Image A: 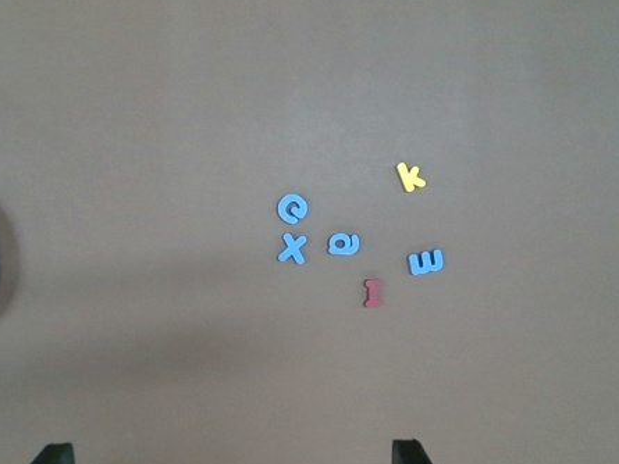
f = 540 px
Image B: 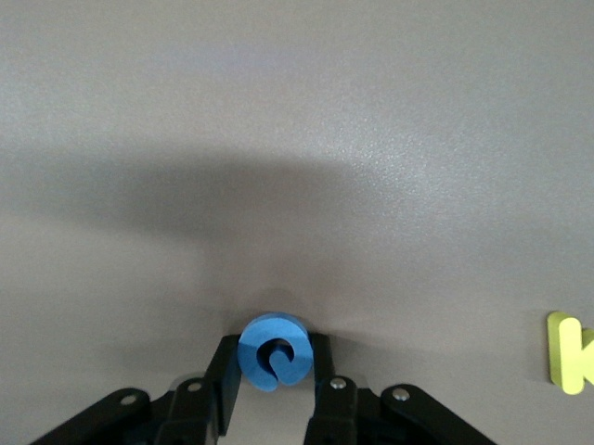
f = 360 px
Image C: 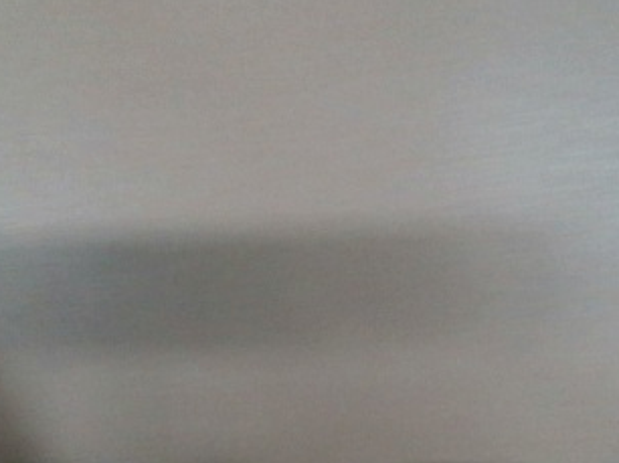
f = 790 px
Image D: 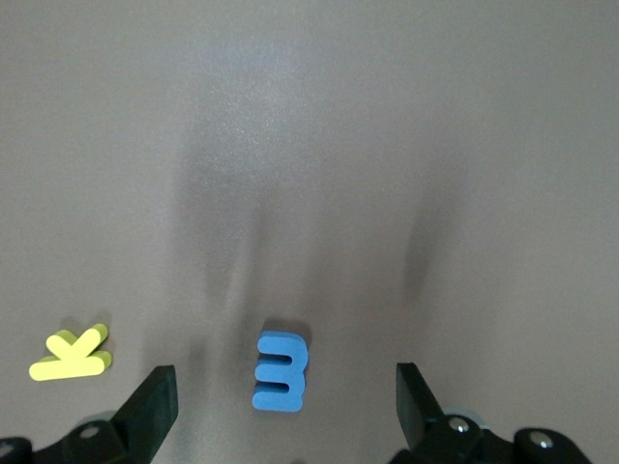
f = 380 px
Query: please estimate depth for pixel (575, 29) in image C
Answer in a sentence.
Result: The depth is 178 mm.
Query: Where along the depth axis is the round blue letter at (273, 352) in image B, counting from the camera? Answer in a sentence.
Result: It's 142 mm away.
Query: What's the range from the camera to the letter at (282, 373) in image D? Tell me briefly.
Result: About 175 mm.
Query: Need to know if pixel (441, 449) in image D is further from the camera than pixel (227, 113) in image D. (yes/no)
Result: no
